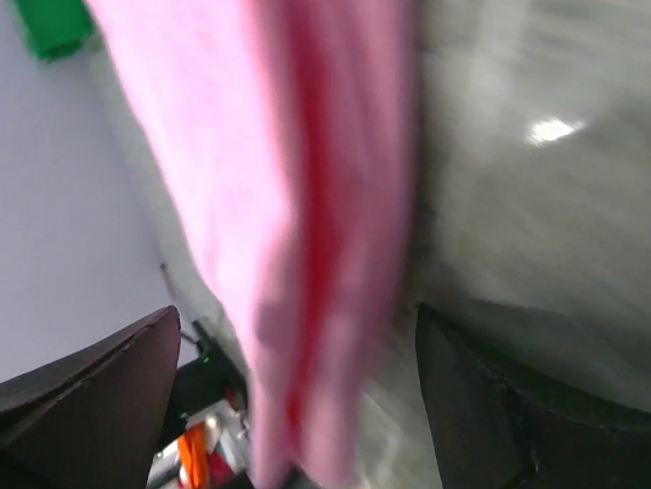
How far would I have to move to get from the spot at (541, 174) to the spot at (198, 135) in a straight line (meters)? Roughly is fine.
roughly 0.14 m

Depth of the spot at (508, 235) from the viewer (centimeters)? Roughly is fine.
Close to 11 cm.

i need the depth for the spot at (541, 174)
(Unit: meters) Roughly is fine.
It's 0.09 m away.

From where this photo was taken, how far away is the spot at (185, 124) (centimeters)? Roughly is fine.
The camera is 20 cm from the spot at (185, 124).

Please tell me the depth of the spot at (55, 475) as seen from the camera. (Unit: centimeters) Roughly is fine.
Approximately 8 cm.

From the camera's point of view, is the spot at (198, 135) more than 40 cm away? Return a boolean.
False

